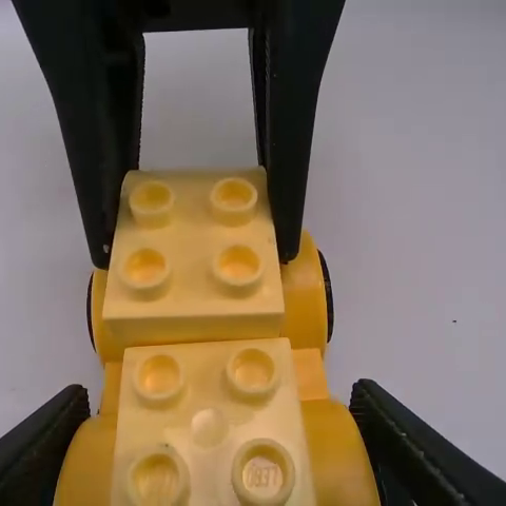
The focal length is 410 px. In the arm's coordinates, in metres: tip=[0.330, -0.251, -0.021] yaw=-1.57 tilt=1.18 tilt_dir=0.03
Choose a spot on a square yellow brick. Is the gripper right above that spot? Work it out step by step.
Square yellow brick: at (209, 423)
Spot straight below the gripper: (219, 406)
Gap right in the image ≈ 0.000 m
Gap up in the image ≈ -0.012 m
Image right, in the arm's axes = (cos(yaw), sin(yaw)) = (cos(-1.57), sin(-1.57)) = (0.001, -1.000)
Image up, in the arm's axes = (-sin(yaw), cos(yaw)) = (1.000, 0.001)
Move = gap right × image right + gap up × image up = 0.000 × (0.001, -1.000) + (-0.012) × (1.000, 0.001) = (-0.012, 0.000) m
New position = tip + move = (0.330, -0.251) + (-0.012, 0.000) = (0.318, -0.251) m
Length of the move = √((-0.012)² + 0.000²) = 0.012 m
Lined up (within 0.02 m)? 0.012 < 0.02, so yes
